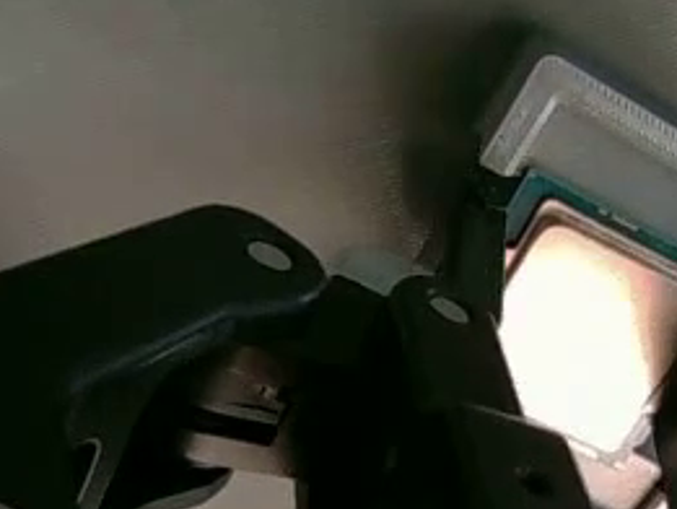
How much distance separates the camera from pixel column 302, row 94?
153 millimetres
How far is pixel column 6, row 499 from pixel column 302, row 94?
91 millimetres
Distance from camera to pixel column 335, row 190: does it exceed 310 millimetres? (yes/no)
no
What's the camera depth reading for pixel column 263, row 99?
154 millimetres
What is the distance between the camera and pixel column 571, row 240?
140 millimetres
